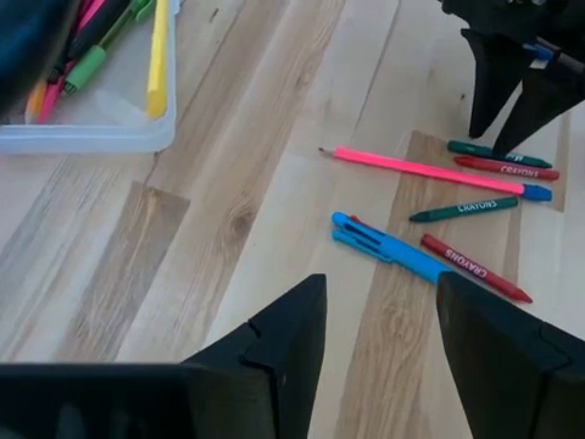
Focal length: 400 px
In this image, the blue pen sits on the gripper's right.
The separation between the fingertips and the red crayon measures 18 centimetres.
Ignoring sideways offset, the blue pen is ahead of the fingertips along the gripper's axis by 15 centimetres.
